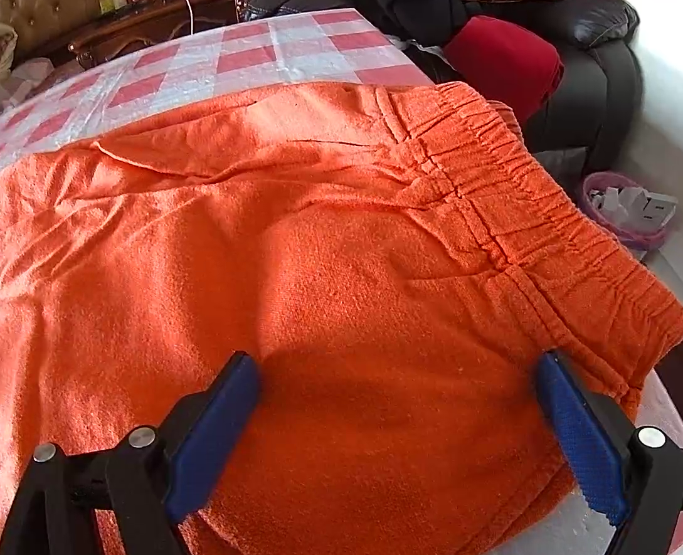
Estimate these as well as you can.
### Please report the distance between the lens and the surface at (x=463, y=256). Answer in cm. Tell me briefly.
From the lens, the surface at (x=463, y=256) is about 12.1 centimetres away.

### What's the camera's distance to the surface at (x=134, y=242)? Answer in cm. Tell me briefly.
The range from the camera to the surface at (x=134, y=242) is 14.9 centimetres.

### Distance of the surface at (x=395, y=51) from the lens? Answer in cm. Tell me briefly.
In camera coordinates, the surface at (x=395, y=51) has a depth of 29.9 centimetres.

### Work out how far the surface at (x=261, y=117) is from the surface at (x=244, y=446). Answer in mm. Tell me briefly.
Between the surface at (x=261, y=117) and the surface at (x=244, y=446), the distance is 152 millimetres.

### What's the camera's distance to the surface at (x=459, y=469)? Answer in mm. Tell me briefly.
From the lens, the surface at (x=459, y=469) is about 88 millimetres away.

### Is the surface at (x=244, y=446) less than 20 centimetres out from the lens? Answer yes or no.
Yes.

